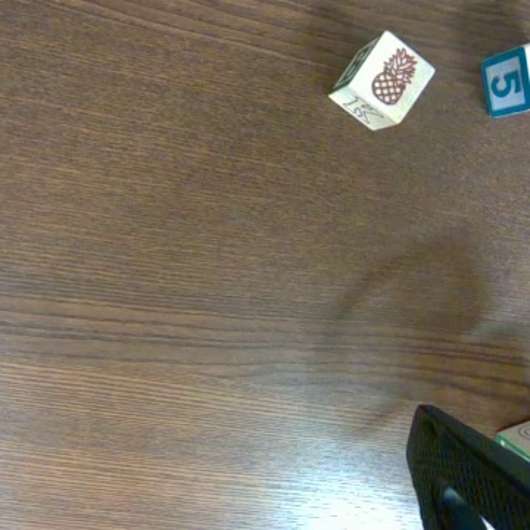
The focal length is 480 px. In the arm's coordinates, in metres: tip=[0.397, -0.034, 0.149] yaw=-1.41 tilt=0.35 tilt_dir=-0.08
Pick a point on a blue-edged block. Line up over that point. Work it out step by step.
Blue-edged block: pixel (508, 96)
Where the gripper would land: (175, 296)
Error right in the image ≈ 0.166 m
Error up in the image ≈ 0.104 m
Image right, in the arm's axes = (cos(yaw), sin(yaw)) = (cos(-1.41), sin(-1.41)) = (0.160, -0.987)
Image up, in the arm's axes = (-sin(yaw), cos(yaw)) = (0.987, 0.160)
Move = error right · image right + error up · image up = 0.166 · (0.160, -0.987) + 0.104 · (0.987, 0.160) = (0.129, -0.147) m
Target = tip + move = (0.397, -0.034) + (0.129, -0.147) = (0.526, -0.181) m
Distance to move = √(0.129² + (-0.147)²) = 0.196 m
Lined up before the move (within 0.02 m)? 0.196 ≥ 0.02, so no
